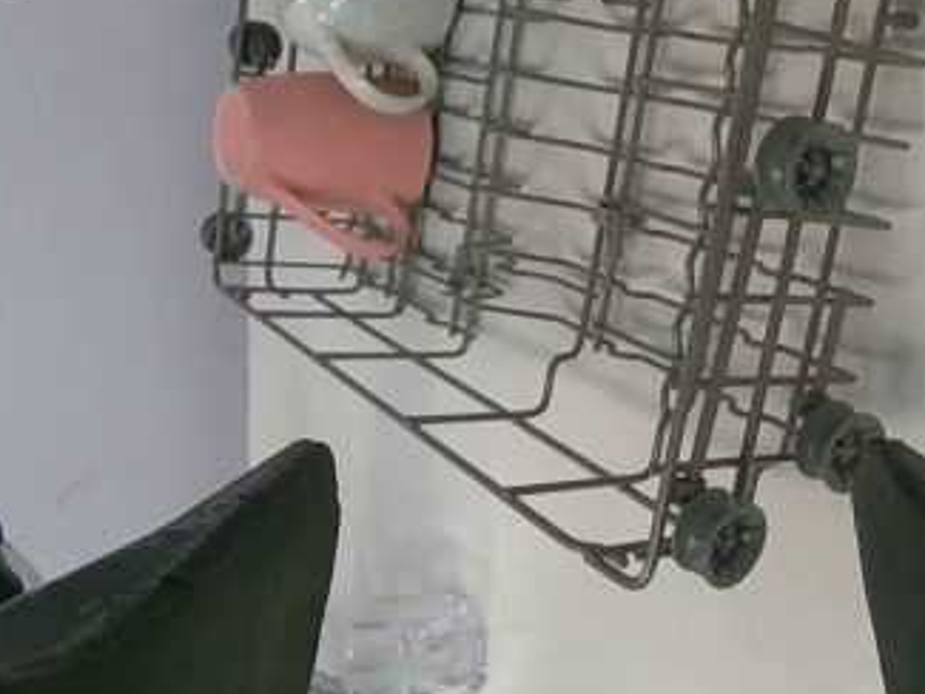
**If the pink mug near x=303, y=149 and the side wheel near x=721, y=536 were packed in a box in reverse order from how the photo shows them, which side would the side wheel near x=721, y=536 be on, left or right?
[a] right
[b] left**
b

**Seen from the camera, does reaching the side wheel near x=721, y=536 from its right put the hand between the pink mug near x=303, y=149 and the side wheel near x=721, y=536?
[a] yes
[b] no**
b

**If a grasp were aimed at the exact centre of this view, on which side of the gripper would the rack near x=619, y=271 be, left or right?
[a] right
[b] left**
a

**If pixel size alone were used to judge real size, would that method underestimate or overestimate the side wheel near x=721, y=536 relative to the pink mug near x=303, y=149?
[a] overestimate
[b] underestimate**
a

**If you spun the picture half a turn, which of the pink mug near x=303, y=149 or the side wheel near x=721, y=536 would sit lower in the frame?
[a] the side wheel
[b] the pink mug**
b

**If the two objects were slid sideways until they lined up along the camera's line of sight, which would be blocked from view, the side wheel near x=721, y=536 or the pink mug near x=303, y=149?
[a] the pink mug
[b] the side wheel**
a

